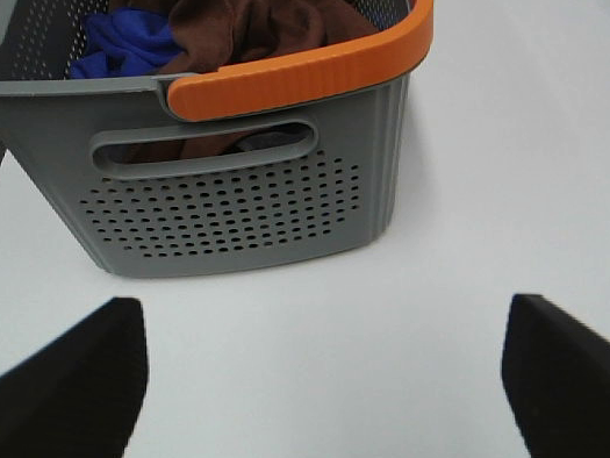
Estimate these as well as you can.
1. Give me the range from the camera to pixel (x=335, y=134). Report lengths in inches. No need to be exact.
13in
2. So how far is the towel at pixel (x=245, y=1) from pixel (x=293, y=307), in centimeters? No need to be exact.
23cm
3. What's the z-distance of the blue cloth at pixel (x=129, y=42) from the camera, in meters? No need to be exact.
0.46m
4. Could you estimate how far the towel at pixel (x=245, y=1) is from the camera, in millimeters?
424mm
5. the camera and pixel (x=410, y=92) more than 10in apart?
yep
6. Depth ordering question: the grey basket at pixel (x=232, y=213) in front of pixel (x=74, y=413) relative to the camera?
nope
